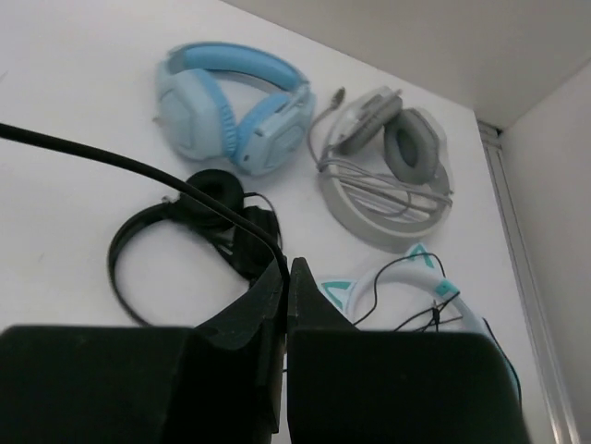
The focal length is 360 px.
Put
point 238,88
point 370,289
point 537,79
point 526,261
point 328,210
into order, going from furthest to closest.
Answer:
point 537,79
point 526,261
point 238,88
point 328,210
point 370,289

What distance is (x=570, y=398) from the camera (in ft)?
1.635

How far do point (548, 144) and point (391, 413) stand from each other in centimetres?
81.7

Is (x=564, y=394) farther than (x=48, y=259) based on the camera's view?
Yes

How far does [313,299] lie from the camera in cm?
9.8

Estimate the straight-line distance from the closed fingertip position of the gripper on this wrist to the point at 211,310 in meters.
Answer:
0.240

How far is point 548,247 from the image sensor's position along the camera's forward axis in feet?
2.047

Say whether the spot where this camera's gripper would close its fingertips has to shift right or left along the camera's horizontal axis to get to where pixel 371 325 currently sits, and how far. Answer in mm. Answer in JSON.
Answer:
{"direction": "right", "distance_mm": 85}

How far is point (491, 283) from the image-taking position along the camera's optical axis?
53.4cm

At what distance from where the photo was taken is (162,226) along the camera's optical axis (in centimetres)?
38.4

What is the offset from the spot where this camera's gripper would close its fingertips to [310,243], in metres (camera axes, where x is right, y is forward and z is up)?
(0.015, 0.295, -0.011)

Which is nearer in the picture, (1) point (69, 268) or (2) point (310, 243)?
(1) point (69, 268)

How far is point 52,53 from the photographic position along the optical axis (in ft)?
1.436

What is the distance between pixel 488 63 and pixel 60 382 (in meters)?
0.795

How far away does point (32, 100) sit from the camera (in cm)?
39.9

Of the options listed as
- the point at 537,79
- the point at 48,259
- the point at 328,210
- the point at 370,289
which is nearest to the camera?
the point at 48,259

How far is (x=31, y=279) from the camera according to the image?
317mm

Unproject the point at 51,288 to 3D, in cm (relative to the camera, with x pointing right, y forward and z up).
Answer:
(-22.5, 31.9, -6.1)

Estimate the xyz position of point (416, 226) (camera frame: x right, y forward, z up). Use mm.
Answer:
(149, 478, -9)

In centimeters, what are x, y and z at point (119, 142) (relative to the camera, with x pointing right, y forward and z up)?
(-21.1, 41.3, 8.8)

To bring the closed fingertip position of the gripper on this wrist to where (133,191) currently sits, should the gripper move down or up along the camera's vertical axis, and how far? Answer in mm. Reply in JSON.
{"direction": "up", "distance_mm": 50}

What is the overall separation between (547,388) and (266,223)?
0.446 m

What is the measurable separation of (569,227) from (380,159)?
1.125ft

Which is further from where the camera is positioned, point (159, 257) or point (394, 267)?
point (394, 267)

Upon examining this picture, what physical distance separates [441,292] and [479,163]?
33.0 cm

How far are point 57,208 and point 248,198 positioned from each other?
0.646ft

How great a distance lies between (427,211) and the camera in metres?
0.522
